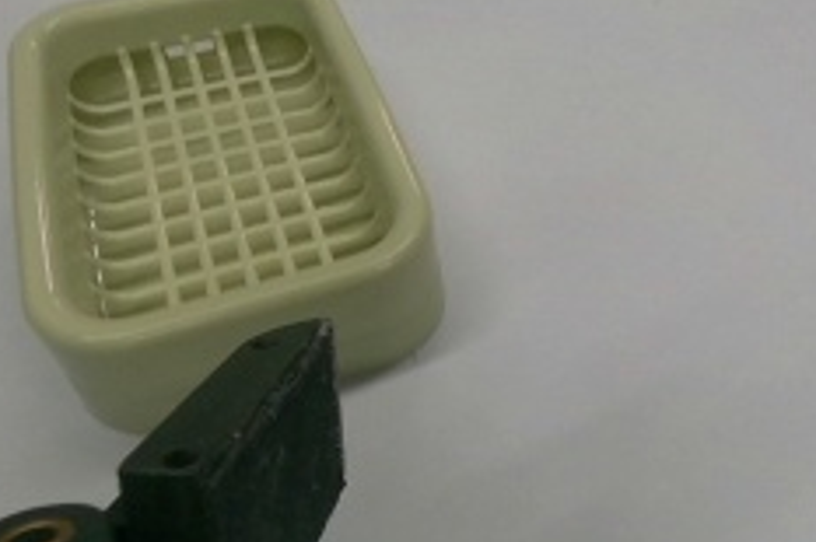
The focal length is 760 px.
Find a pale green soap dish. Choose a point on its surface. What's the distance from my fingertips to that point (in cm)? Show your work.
Where the fingertips would meet: at (586, 372), depth ≈ 11.4 cm
Pale green soap dish: at (225, 218), depth ≈ 18.5 cm
Forward = object depth − fingertip depth = 18.5 − 11.4 = 7.1 cm
Right of the fingertips ≈ -8.2 cm
Down from the fingertips ≈ -3.3 cm
Total distance = √(forward² + right² + down²) = √(7.1² + (-8.2)² + (-3.3)²) = 11.3 cm
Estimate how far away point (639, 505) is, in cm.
16.3
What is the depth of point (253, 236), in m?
0.181
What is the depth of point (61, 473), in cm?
16.1
